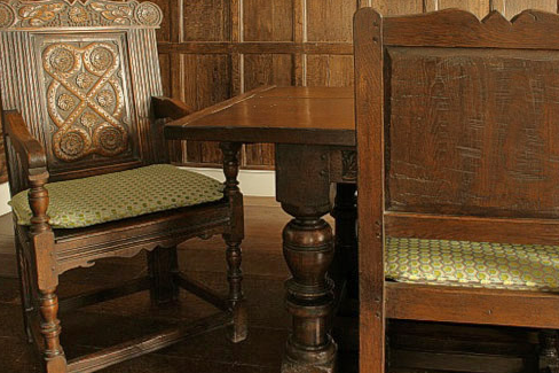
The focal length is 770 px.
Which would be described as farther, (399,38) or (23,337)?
(23,337)

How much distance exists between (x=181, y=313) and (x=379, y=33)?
1612 millimetres

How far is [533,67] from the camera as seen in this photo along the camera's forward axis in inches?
56.1

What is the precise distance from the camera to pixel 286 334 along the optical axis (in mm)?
2589

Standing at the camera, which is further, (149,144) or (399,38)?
(149,144)

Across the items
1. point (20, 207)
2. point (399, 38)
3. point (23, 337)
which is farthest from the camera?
point (23, 337)

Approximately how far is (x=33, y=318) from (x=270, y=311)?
2.74 ft

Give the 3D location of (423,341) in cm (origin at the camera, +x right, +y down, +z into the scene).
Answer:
(41, 45, 219)

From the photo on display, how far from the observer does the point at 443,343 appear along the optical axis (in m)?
2.19

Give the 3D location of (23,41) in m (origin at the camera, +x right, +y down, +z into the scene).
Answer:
(-0.80, -0.45, 2.43)

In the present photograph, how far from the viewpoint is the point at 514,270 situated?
1.65m

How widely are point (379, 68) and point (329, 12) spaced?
276cm

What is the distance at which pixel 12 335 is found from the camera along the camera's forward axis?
2.63 metres

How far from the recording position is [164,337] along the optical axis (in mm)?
2353

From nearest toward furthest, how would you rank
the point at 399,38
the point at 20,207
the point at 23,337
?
1. the point at 399,38
2. the point at 20,207
3. the point at 23,337

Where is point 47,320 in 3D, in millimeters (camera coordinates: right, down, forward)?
(-642, 371, 2125)

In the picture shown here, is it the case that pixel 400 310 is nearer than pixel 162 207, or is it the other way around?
pixel 400 310

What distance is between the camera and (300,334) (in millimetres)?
2019

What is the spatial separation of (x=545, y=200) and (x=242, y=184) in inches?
122

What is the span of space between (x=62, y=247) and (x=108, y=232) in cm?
13

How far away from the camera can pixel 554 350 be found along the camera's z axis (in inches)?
82.5

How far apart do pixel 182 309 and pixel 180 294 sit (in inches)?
5.6

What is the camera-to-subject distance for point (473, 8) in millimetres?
3994
